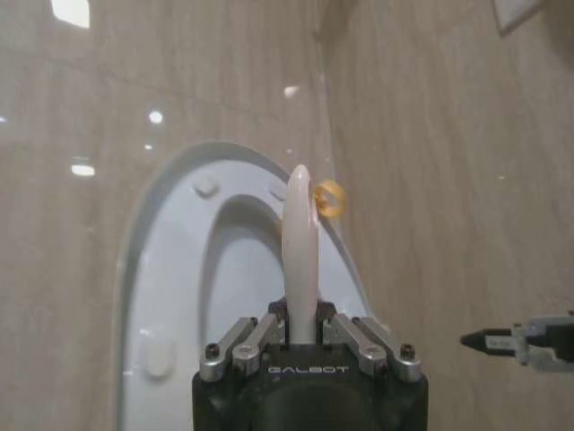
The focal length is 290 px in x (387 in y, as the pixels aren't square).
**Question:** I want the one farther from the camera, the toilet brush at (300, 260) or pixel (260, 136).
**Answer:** Pixel (260, 136).

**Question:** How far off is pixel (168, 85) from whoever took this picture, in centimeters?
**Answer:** Approx. 77.6 centimeters.

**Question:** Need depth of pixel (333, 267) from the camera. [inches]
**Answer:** Approx. 20.1 inches.

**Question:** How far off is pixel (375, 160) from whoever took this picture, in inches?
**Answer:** Approx. 34.9 inches.

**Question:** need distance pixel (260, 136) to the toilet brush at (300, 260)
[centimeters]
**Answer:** Approx. 76.2 centimeters.

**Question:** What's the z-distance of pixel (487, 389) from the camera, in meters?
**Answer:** Approx. 0.594 meters.

